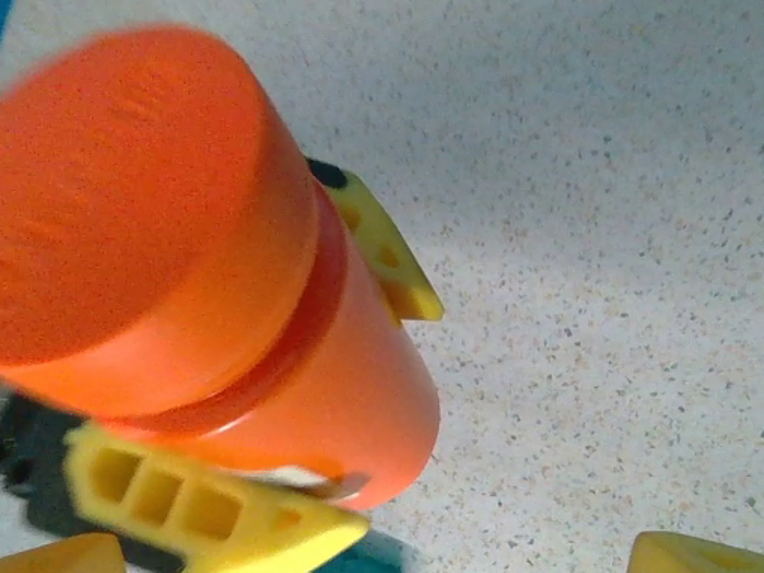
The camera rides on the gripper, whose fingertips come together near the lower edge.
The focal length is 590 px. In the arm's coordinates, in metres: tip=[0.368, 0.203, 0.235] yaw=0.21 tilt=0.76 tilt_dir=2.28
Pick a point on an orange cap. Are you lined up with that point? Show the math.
Orange cap: pixel (112, 244)
Where the gripper would land if lowered straight down: (561, 488)
Gap right in the picture ≈ -0.011 m
Gap up in the picture ≈ 0.040 m
Picture right, in the arm's axes = (cos(yaw), sin(yaw)) = (cos(0.21), sin(0.21)) = (0.978, 0.208)
Picture up, in the arm's axes = (-sin(yaw), cos(yaw)) = (-0.208, 0.978)
Move = gap right · picture right + gap up · picture up = -0.011 · (0.978, 0.208) + 0.040 · (-0.208, 0.978) = (-0.019, 0.037) m
New position = tip + move = (0.368, 0.203) + (-0.019, 0.037) = (0.349, 0.240) m
Length of the move = √((-0.019)² + 0.037²) = 0.042 m
Lined up (within 0.02 m)? 0.042 ≥ 0.02, so no
